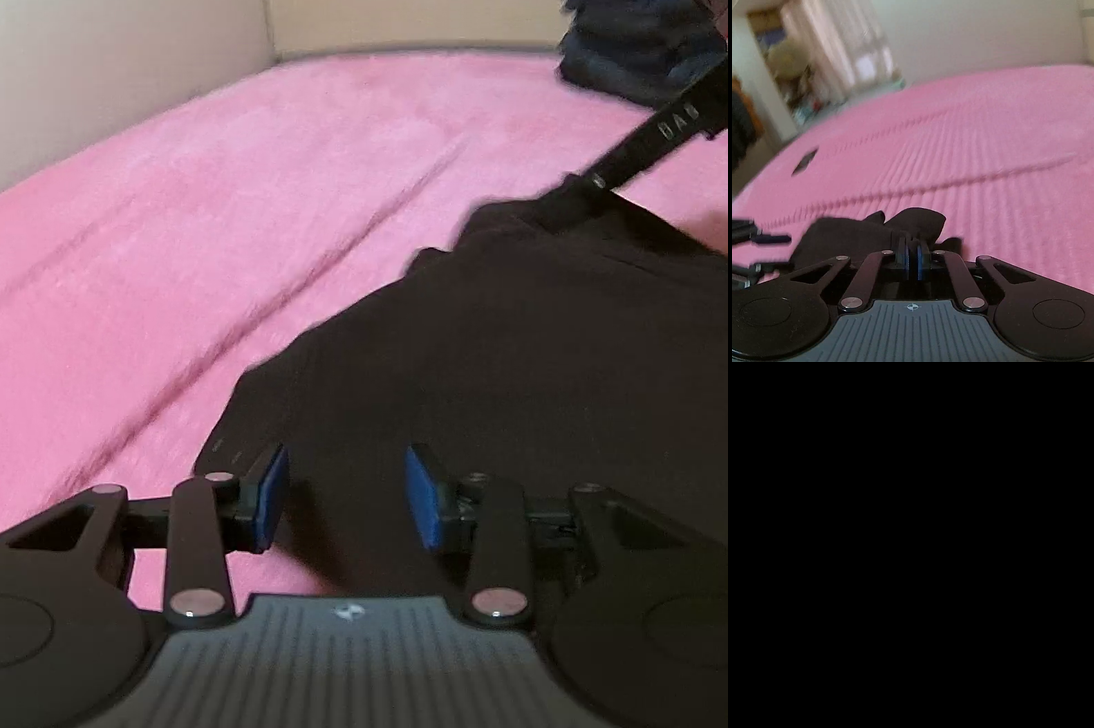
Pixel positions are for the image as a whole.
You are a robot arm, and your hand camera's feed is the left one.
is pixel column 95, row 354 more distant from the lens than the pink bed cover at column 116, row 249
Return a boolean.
false

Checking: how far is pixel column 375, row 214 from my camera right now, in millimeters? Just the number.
409

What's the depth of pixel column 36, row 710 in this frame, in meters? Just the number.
0.039

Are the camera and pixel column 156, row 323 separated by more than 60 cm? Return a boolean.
false

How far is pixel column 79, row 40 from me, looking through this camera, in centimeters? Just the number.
81.7

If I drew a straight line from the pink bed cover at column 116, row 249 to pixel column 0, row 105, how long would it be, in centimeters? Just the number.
67.1

